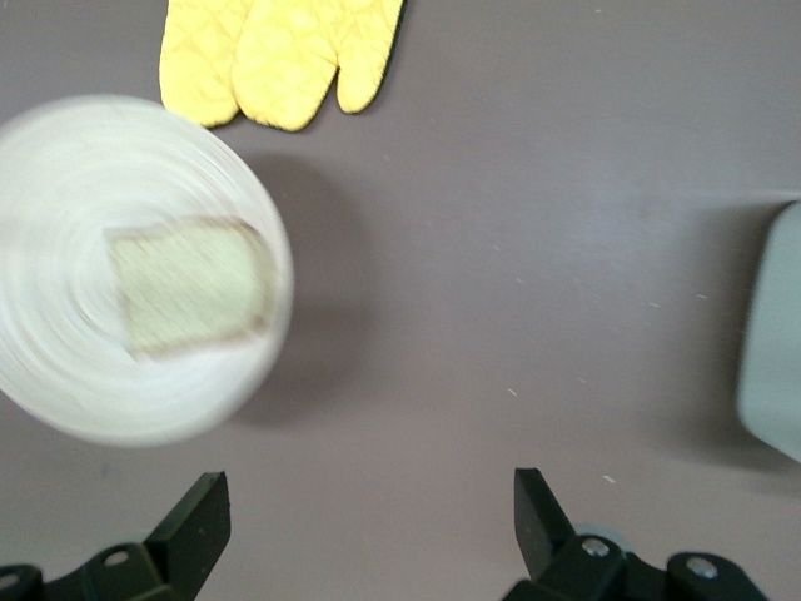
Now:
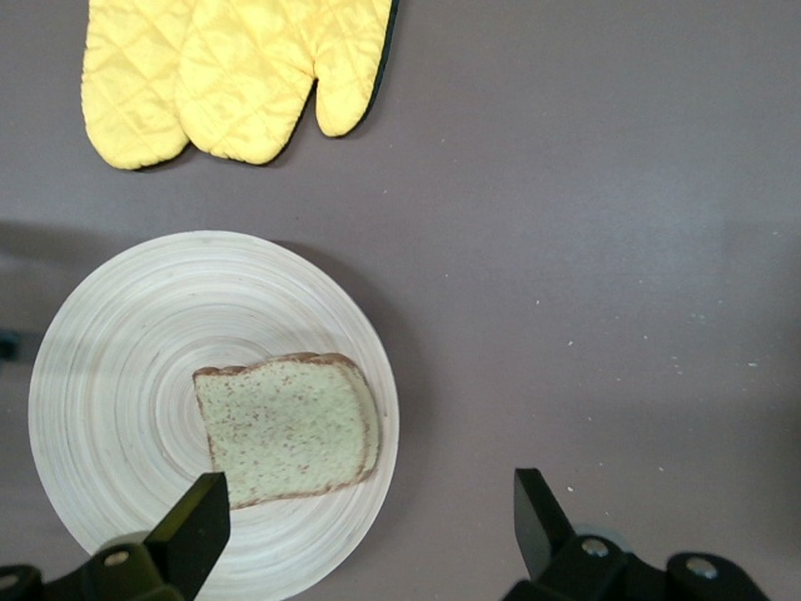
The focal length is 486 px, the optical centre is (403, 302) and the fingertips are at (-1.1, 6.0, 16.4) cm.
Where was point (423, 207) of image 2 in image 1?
[413, 171]
